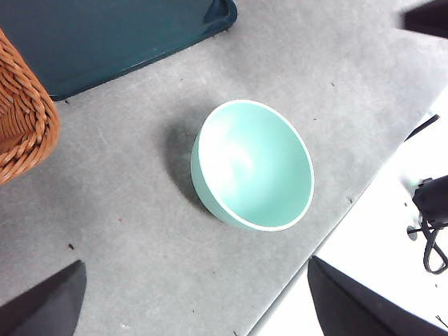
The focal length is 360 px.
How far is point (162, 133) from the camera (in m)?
0.343
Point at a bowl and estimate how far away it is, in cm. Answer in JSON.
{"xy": [256, 166], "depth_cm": 37.7}
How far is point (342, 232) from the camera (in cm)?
41.3
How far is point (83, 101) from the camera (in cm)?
31.5
